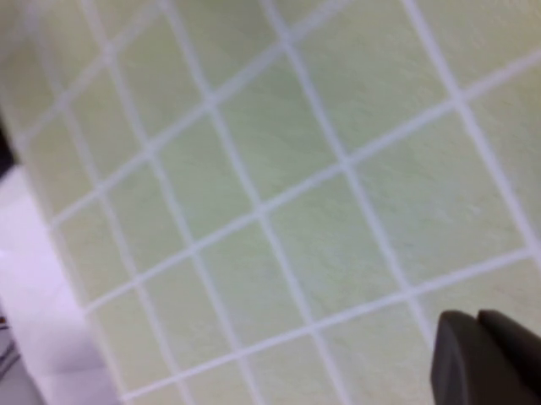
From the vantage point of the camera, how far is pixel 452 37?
5.72 inches

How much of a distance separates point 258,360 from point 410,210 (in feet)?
0.286

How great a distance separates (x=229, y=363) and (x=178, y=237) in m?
0.056

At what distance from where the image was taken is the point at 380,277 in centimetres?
16.6

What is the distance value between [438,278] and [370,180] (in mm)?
37

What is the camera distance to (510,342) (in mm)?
97

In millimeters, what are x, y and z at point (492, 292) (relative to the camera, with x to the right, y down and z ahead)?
(65, 24, 147)

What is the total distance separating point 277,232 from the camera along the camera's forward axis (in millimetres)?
187

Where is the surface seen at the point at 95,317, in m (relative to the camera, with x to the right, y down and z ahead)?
(-0.084, 0.055, 0.257)

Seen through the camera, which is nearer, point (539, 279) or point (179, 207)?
point (539, 279)

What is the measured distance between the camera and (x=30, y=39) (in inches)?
10.15

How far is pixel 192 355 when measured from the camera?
222 mm

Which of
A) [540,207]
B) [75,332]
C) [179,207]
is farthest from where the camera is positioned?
[75,332]

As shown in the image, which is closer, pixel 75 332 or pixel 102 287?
pixel 102 287

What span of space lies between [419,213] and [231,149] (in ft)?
0.247

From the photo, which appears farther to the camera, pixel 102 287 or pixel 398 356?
pixel 102 287

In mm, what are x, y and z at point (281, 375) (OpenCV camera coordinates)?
(7, 64, 196)

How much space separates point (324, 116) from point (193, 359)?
12.0 centimetres

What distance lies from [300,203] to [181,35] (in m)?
0.083

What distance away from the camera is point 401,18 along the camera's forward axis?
6.01 inches

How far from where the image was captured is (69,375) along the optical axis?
1.355 ft

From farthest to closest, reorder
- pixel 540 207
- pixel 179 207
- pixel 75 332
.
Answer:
pixel 75 332, pixel 179 207, pixel 540 207

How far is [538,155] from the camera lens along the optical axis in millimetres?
137
